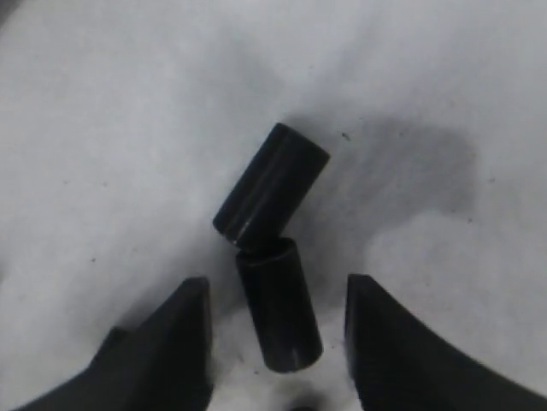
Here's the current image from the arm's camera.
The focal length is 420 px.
From the camera's point of view, which is nearer: the point at <352, 376> or the point at <319, 306>?
The point at <352, 376>.
I'd like the distance from the camera to the point at <179, 64>.
11.8 cm.
quick q: the point at <213, 325> under 30 cm from the cam? Write 1 for yes and 0 for no.
1
Distance of the point at <283, 249> from the lens?
11.3 cm.
Tell me if the point at <126, 249> is beyond 8.5 cm from the camera. Write 1 for yes and 0 for no.
1
Say how far the point at <126, 249> is from the point at <283, 249>.
4.8 cm.
